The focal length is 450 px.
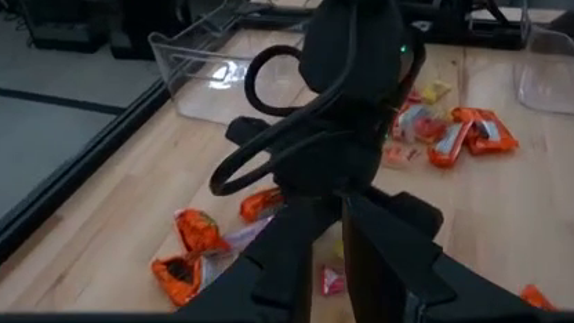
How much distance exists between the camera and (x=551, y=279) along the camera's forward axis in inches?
14.43

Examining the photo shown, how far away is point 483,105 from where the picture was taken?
56.9cm

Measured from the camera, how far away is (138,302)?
371mm

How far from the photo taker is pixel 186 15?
2.545 metres

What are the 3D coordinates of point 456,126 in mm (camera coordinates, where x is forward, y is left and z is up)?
(500, -189, 40)

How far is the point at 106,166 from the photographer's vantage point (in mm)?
516

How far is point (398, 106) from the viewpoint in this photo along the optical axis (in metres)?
0.332

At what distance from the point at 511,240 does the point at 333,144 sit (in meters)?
0.216

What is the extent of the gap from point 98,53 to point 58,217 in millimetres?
2554

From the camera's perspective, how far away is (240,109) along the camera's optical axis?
0.582 meters

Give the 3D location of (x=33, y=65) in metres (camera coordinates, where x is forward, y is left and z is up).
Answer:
(2.637, 1.533, 0.580)

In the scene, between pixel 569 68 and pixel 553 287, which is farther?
pixel 569 68

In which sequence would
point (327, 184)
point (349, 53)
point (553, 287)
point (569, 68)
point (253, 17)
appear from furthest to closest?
1. point (253, 17)
2. point (569, 68)
3. point (553, 287)
4. point (327, 184)
5. point (349, 53)

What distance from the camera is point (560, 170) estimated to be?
1.530 feet

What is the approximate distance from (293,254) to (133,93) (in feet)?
7.860

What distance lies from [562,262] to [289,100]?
361 mm

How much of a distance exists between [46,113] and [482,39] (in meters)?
2.119

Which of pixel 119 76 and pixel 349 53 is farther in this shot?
pixel 119 76

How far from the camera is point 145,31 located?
2.535 meters

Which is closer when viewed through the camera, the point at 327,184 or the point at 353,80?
the point at 353,80

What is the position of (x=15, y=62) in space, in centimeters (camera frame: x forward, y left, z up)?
(268.5, 167.5, 60.8)

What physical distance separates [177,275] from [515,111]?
0.445 meters

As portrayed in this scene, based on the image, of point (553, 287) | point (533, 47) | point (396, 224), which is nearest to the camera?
point (396, 224)
